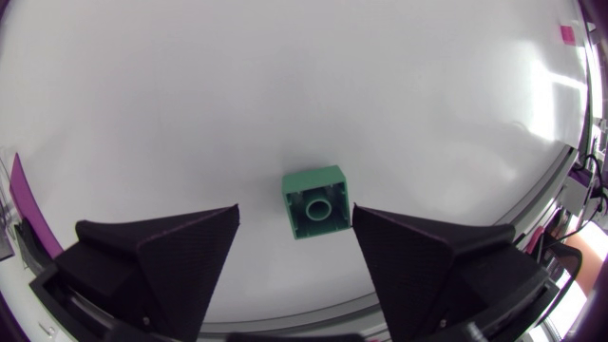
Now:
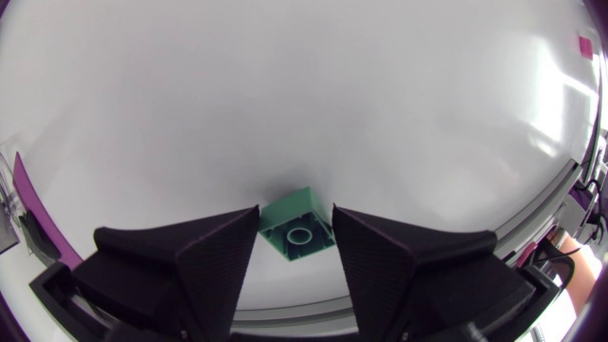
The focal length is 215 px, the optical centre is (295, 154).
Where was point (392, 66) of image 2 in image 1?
[391, 57]
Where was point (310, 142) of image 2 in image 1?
[324, 126]
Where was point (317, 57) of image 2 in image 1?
[328, 49]
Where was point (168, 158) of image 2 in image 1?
[184, 146]
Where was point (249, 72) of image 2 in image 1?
[269, 61]
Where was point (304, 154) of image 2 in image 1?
[319, 137]
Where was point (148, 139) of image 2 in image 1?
[165, 127]
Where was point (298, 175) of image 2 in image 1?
[313, 159]
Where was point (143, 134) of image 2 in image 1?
[160, 122]
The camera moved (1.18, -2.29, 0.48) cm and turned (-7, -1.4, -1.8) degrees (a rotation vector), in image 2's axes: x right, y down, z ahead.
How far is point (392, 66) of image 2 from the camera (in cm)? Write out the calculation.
In image 1: (391, 57)
Lens distortion: too large to triangulate
Estimated depth ≈ 9.1 cm
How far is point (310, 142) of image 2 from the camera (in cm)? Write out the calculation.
In image 1: (324, 126)
Lens distortion: small
Corrected for the turn = (324, 126) rotated by (7, 1.4, 1.8) degrees = (331, 100)
Shift in y = 100 - 142 = -42 px
Pixels from centre = 100 - 154 = -54 px
Depth = (focal length × move down - pixels from centre × move ahead) / shift = (215 × (-2.29) - (-54) × 0.48) / (-42) = (-492.35 - (-25.92)) / (-42) = -466.43 / (-42) = 11.1 cm
